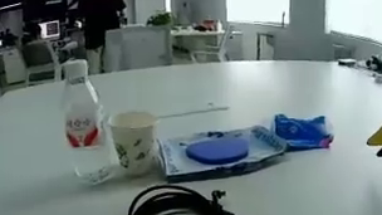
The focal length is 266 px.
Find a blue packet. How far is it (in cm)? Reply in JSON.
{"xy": [303, 131], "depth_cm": 47.9}
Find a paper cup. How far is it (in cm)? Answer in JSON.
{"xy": [133, 143], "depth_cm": 36.7}
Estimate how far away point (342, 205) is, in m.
0.305
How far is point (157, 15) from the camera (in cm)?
371.5
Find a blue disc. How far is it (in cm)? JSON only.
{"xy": [215, 152], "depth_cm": 42.7}
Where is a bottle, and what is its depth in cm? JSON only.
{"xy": [82, 121], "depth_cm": 33.3}
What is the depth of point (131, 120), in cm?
40.4
